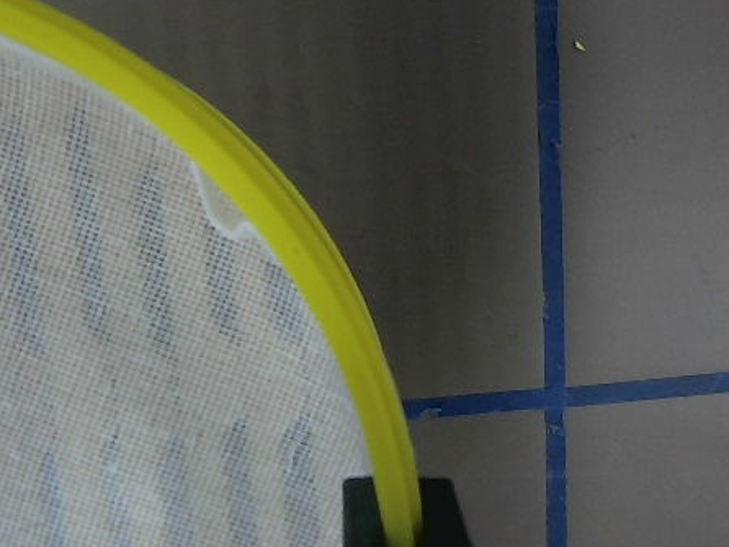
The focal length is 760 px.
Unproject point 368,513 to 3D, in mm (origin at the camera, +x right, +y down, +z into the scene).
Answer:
(1, 44, 142)

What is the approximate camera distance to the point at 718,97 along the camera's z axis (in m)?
0.341

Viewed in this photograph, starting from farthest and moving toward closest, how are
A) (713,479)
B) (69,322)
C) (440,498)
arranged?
(713,479)
(69,322)
(440,498)

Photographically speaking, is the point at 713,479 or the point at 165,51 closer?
the point at 165,51

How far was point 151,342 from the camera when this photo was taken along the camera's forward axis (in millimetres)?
169

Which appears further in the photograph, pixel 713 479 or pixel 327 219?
pixel 713 479

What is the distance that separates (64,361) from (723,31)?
306 millimetres

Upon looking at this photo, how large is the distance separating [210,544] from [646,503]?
0.891 feet

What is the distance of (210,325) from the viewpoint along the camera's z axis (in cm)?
16.4

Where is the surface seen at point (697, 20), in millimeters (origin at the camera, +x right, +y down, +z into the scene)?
(145, -111, 333)

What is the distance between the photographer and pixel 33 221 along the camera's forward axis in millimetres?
164

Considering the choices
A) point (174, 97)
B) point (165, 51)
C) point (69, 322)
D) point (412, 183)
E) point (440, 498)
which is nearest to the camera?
point (174, 97)

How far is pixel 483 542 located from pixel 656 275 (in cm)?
15.1

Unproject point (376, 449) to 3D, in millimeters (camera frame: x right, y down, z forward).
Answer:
(2, 30, 130)

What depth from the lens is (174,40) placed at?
1.021ft

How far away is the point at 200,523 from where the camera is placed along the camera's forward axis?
174mm

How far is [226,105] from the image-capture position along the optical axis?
1.046 ft

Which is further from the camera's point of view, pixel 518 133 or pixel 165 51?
pixel 518 133

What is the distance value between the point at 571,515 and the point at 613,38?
223mm

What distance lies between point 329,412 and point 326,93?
19.7cm

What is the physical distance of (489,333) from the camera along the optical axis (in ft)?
1.152

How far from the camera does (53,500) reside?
17.6 cm

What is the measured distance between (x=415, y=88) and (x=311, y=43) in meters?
0.049
